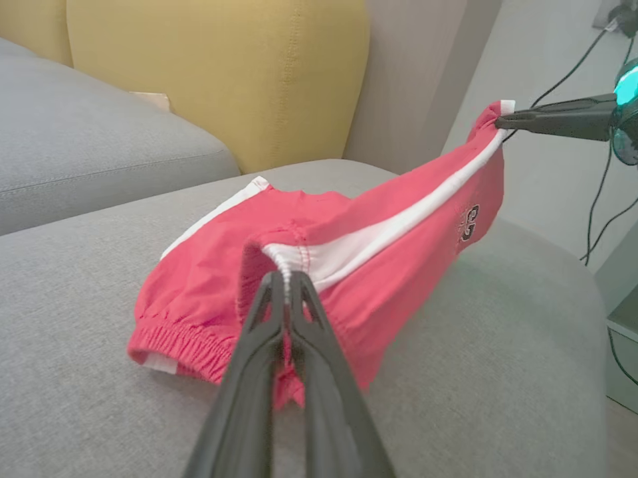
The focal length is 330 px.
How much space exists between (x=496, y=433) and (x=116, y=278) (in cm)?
28.8

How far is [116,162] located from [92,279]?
1.188 feet

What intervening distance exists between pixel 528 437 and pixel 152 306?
0.262 metres

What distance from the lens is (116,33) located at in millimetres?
933

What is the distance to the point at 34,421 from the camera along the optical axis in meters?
0.139

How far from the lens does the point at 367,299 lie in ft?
0.403

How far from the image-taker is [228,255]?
23.2cm

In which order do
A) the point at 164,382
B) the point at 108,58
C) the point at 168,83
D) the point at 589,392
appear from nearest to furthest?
the point at 164,382 < the point at 589,392 < the point at 168,83 < the point at 108,58

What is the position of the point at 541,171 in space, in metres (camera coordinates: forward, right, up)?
(0.951, 0.608, 0.185)

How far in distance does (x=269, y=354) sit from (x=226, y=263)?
159 mm

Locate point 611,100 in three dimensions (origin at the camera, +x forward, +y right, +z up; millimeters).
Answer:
(258, 218, 104)

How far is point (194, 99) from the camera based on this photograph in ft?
2.606

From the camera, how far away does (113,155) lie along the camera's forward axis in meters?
0.514

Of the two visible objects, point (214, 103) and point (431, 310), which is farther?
point (214, 103)

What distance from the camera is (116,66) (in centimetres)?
98.3

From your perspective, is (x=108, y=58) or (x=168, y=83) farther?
(x=108, y=58)

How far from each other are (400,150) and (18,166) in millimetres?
795

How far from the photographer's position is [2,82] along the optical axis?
0.666 m

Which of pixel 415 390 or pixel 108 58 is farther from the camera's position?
pixel 108 58

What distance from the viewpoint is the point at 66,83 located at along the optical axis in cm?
77.2

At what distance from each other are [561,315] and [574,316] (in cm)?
2.6

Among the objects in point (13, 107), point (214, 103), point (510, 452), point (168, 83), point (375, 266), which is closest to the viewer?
point (375, 266)

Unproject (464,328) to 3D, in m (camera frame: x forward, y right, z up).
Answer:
(0.286, 0.123, -0.077)
